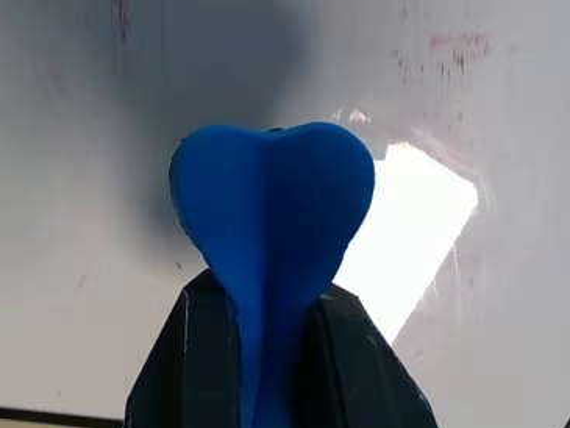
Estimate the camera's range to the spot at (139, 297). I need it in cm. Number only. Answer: 17.2
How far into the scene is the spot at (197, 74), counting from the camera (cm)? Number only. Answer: 14.4
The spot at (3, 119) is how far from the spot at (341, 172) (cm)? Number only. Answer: 8.7
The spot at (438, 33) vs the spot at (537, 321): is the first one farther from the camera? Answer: nope
